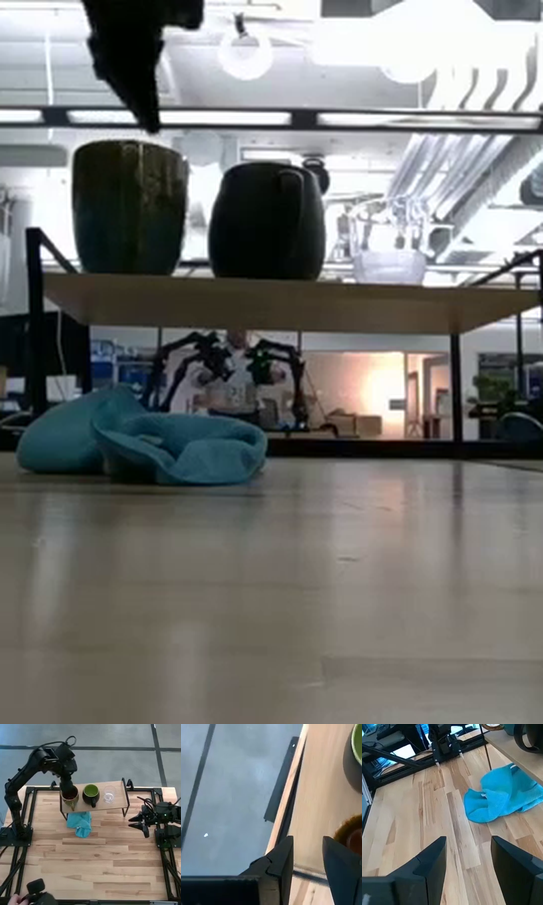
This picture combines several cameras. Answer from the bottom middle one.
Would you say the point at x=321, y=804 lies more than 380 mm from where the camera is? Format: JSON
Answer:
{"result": false}
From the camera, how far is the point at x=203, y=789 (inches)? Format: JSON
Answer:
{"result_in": 62.5}
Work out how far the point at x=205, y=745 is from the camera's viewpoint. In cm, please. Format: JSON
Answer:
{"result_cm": 159.3}
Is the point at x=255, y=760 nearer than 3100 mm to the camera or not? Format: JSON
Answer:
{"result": true}
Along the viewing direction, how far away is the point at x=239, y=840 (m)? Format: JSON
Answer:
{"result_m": 1.427}
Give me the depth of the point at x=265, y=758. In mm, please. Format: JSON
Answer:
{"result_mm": 1336}
